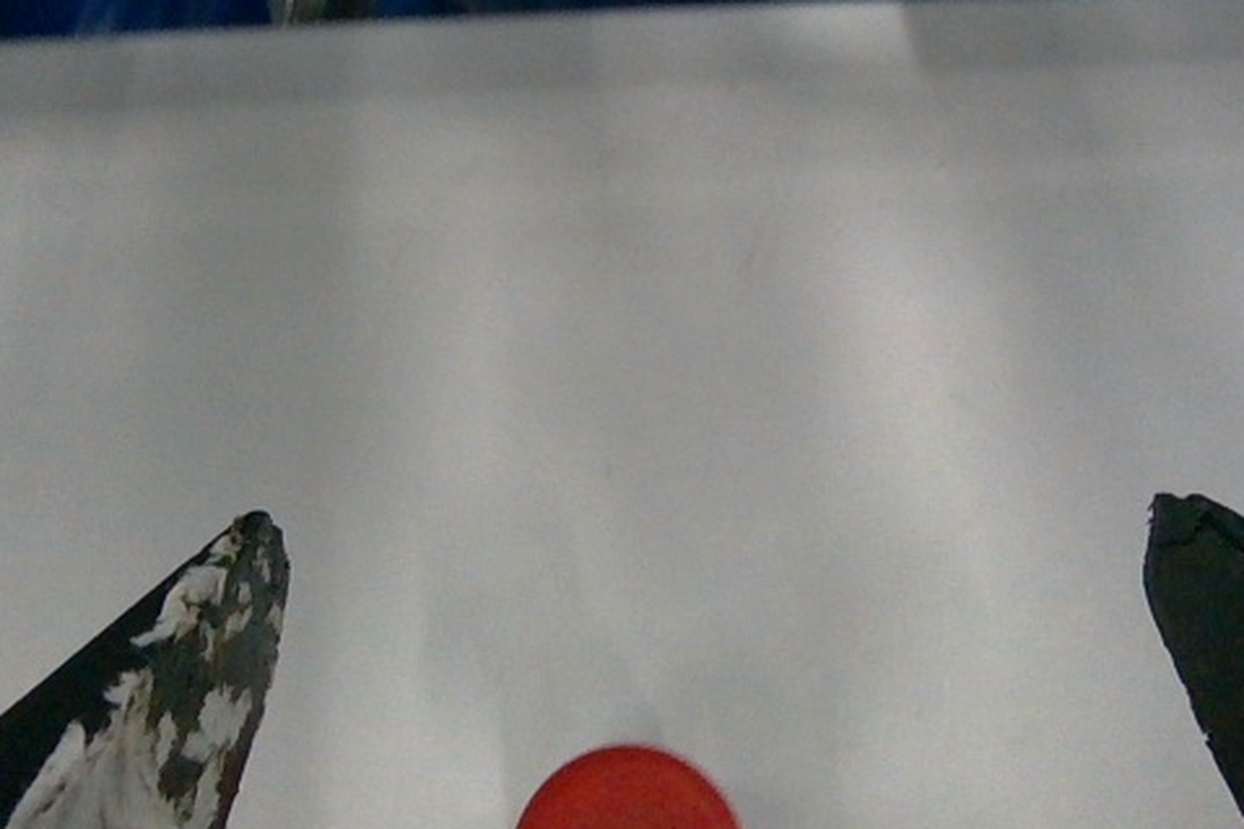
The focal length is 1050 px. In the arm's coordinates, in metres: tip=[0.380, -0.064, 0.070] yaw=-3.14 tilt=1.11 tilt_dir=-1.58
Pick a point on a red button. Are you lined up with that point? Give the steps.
Red button: at (627, 827)
Where the gripper would land if lowered vertically: (674, 798)
Error right in the picture ≈ -0.011 m
Error up in the picture ≈ -0.015 m
Picture right, in the arm's axes = (cos(yaw), sin(yaw)) = (cos(-3.14), sin(-3.14)) = (-1.000, -0.002)
Picture up, in the arm's axes = (-sin(yaw), cos(yaw)) = (0.002, -1.000)
Move = error right × picture right + error up × picture up = -0.011 × (-1.000, -0.002) + (-0.015) × (0.002, -1.000) = (0.011, 0.015) m
Goal = tip + move = (0.380, -0.064) + (0.011, 0.015) = (0.391, -0.049) m
Distance to move = √(0.011² + 0.015²) = 0.019 m
Lined up (within 0.02 m)? 0.019 < 0.02, so yes
